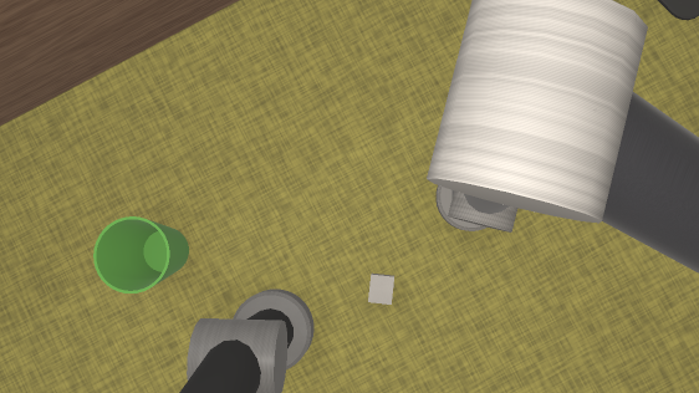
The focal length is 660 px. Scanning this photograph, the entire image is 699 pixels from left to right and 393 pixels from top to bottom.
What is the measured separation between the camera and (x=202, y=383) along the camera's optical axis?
1.708 feet

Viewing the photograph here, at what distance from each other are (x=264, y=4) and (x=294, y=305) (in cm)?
37.1

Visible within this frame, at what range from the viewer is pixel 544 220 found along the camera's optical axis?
79.0cm

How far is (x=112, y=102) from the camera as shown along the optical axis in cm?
83.7

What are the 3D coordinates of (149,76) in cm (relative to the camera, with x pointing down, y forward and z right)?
(-14.9, 83.5, -24.6)

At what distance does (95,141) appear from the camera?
83.7 centimetres

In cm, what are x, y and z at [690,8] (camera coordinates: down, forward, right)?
(-22.8, 77.6, 41.4)

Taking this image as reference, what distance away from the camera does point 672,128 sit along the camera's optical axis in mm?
232

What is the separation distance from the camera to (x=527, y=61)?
0.202m

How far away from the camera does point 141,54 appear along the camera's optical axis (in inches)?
32.94

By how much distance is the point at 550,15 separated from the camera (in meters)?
0.200

